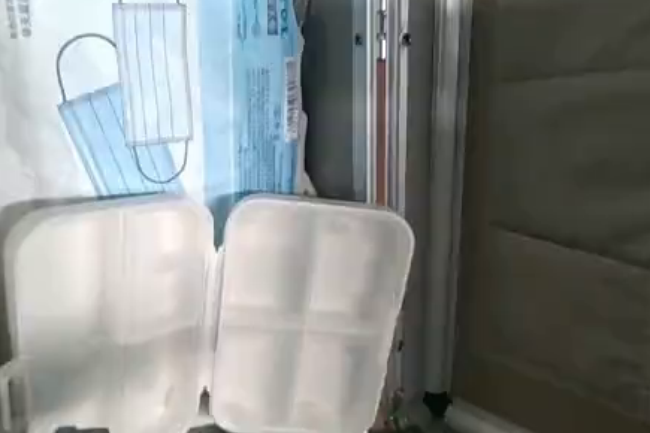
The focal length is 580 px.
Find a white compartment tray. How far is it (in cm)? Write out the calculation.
Position in the image: (132, 317)
Endpoints: (12, 330), (393, 330)
Size in the image = 393 − 12 = 381 px
Physical size ≈ 14.8 cm
Depth = focal length × physical size ÷ size in the image = 580 × 14.8 ÷ 381 = 22.5 cm
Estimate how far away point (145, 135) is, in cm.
20.7
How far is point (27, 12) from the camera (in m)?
0.177
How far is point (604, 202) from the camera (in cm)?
19.6
